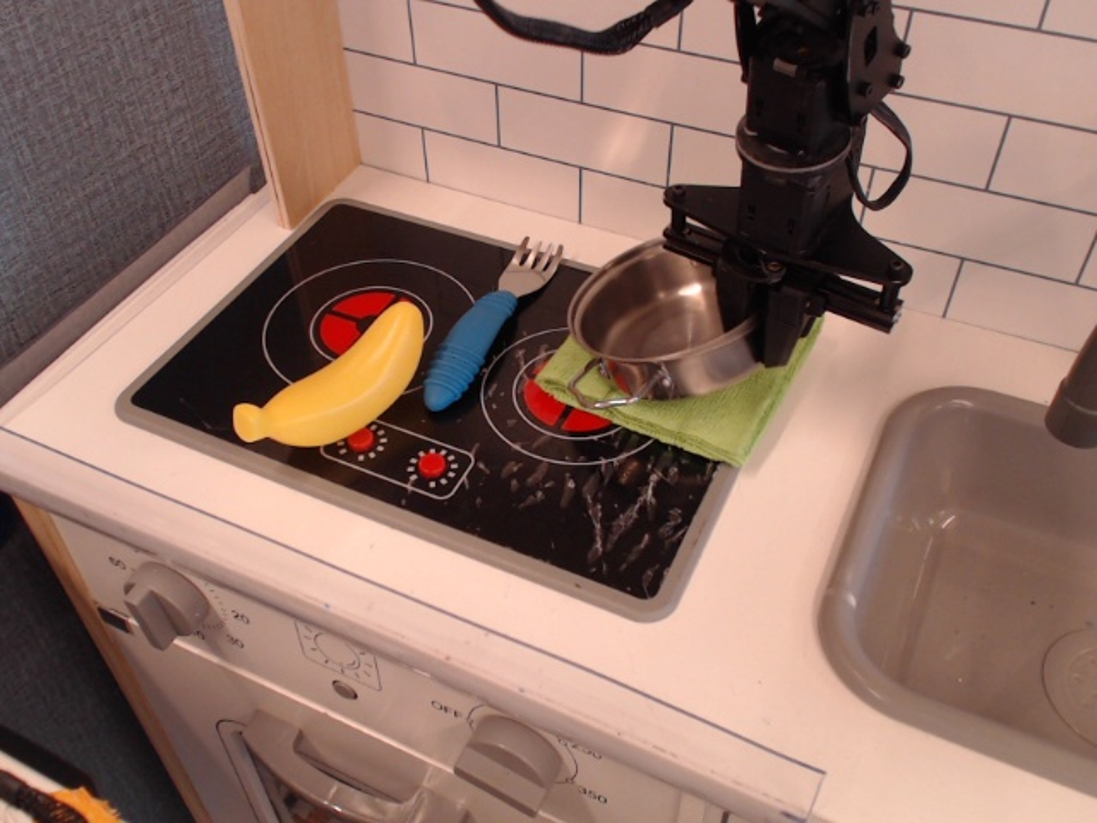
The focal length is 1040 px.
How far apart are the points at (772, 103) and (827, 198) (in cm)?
5.1
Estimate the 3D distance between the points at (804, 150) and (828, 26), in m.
0.051
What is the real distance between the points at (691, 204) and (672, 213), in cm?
1.4
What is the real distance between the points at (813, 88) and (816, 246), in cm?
7.5
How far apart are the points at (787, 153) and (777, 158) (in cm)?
0.4
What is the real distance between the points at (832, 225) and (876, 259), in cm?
2.4
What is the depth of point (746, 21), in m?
0.342
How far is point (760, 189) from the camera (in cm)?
38.1
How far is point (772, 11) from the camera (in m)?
0.309
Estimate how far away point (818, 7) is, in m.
0.299
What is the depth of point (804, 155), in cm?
35.7
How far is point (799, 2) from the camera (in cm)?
29.2
